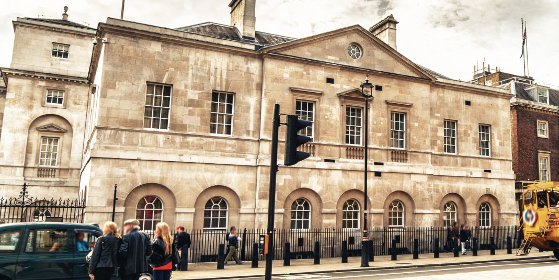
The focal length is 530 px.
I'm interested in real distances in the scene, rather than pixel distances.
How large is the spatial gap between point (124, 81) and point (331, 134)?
30.3 ft

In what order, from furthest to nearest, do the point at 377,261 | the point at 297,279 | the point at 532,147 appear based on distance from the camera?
the point at 532,147, the point at 377,261, the point at 297,279

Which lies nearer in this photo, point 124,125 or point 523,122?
point 124,125

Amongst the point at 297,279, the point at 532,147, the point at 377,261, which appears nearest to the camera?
the point at 297,279

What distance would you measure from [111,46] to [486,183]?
789 inches

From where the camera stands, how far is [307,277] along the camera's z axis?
656 inches

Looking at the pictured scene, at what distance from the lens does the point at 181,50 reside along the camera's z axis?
25.0m

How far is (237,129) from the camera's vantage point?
25461 millimetres

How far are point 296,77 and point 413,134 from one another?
703 centimetres

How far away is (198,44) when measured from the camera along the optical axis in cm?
2513

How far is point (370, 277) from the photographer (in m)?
15.6

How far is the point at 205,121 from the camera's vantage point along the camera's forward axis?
82.1 ft

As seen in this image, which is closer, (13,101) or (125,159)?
(125,159)

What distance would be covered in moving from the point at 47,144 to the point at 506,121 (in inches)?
1119

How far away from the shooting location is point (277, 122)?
10050mm

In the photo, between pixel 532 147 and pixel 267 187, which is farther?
pixel 532 147

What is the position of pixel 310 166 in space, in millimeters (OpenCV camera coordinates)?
(1678, 1252, 25577)

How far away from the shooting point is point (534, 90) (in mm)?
34610

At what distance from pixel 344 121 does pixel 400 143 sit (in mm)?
3402

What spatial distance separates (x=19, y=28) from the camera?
138ft

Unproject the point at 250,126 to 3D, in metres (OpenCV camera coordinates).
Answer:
(-1.05, -0.60, 25.56)

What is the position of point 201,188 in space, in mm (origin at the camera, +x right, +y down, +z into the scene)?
(-3017, 2072, 24405)

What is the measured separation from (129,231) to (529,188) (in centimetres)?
1715
